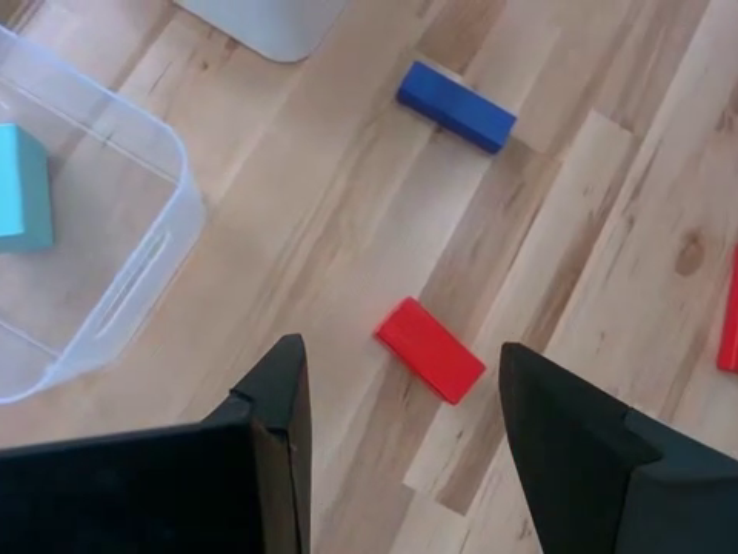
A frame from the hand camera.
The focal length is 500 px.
Given the teal block and point (646,34), return the one farther from the camera. Tell me briefly. Not visible? Then just say "not visible".
=> Point (646,34) sits farther back.
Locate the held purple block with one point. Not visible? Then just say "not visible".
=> not visible
how far away is point (36,148) from the camera in this shot
Roughly is fine. Tell me briefly.
=> Somewhere near 29 centimeters.
